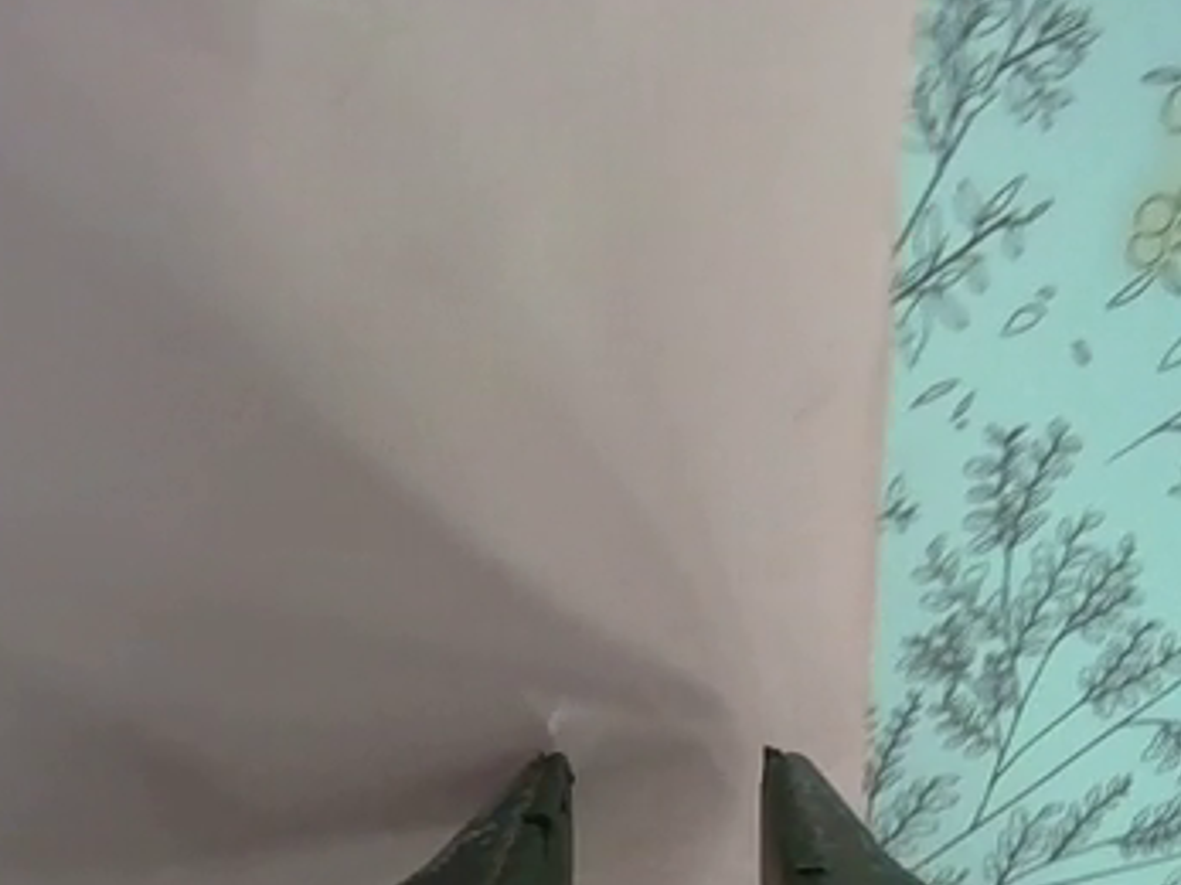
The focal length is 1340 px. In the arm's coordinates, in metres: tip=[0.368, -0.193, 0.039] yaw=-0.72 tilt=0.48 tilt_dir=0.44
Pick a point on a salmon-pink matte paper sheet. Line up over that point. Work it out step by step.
Salmon-pink matte paper sheet: at (229, 287)
Going straight down, the gripper lands at: (616, 677)
Offset right in the image ≈ -0.041 m
Offset up in the image ≈ 0.053 m
Image right, in the arm's axes = (cos(yaw), sin(yaw)) = (cos(-0.72), sin(-0.72)) = (0.752, -0.659)
Image up, in the arm's axes = (-sin(yaw), cos(yaw)) = (0.659, 0.752)
Move = offset right × image right + offset up × image up = -0.041 × (0.752, -0.659) + 0.053 × (0.659, 0.752) = (0.004, 0.067) m
New position = tip + move = (0.368, -0.193) + (0.004, 0.067) = (0.372, -0.126) m
Distance to move = √(0.004² + 0.067²) = 0.067 m
Lined up to begin with (within 0.02 m)? 0.067 ≥ 0.02, so no
